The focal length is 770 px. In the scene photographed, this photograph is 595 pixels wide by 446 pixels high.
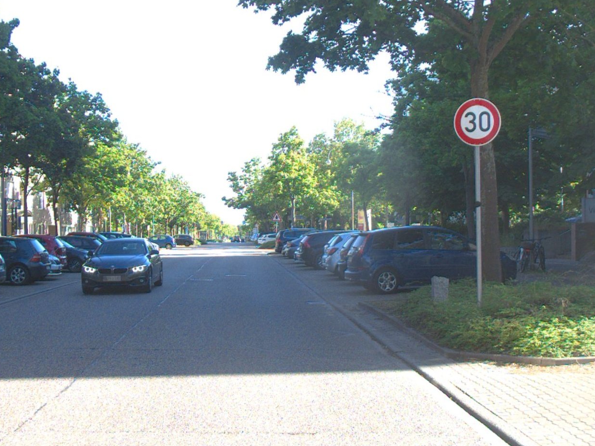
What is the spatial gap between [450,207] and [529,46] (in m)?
30.4

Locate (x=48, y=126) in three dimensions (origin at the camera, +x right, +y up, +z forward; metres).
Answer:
(-11.92, 4.39, 36.59)

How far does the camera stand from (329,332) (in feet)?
40.2

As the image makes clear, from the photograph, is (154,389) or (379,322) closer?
(154,389)

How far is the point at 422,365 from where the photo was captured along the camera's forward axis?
9.14 metres

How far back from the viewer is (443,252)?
19319 mm

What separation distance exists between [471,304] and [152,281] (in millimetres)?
11591

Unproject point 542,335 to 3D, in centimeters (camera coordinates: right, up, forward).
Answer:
(285, -125, 918)

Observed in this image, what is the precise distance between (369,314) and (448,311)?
11.0 feet

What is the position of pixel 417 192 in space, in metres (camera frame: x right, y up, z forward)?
(6.70, 1.65, 43.80)

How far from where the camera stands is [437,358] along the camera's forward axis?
372 inches

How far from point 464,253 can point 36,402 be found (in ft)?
46.2

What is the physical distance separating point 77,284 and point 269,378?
17.3 metres

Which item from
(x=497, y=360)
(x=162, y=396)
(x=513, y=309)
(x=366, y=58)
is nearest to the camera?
(x=162, y=396)

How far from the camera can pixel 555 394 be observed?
716 cm

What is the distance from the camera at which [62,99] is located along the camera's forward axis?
52.5 meters

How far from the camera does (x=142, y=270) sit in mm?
20384

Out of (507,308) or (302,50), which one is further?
(302,50)

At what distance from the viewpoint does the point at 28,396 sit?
280 inches

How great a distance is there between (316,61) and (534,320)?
9372 millimetres

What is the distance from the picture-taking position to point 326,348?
10523 mm

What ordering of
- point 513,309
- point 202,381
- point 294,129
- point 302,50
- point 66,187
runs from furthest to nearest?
point 294,129 → point 66,187 → point 302,50 → point 513,309 → point 202,381

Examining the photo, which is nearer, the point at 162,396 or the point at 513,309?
the point at 162,396
